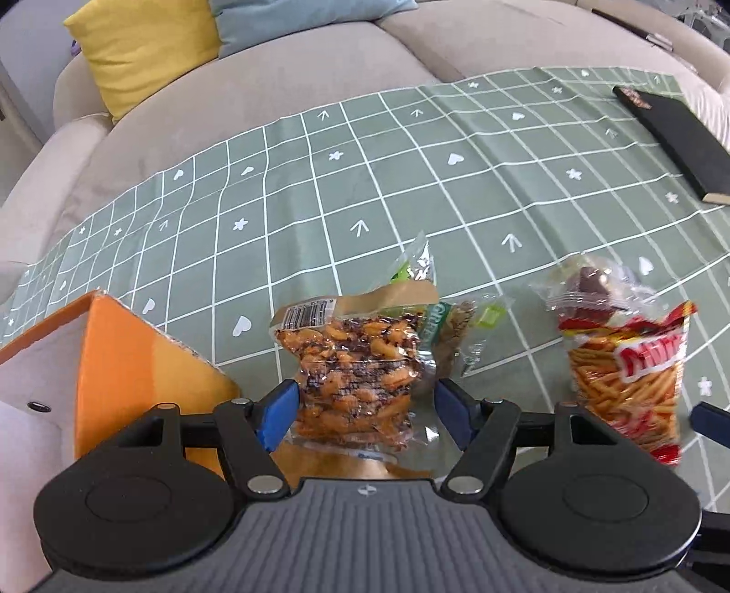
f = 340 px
Input: Between the surface at x=456, y=269 and the surface at x=384, y=370, how far is it?
Output: 9.4cm
Input: How far does the surface at x=468, y=152 sit from the surface at x=123, y=73?
Output: 84.7cm
Input: The surface at x=161, y=458: more than 10cm from the lens or not?
Output: no
Input: Distance from the surface at x=161, y=458 to the surface at x=593, y=154?
Output: 35.3cm
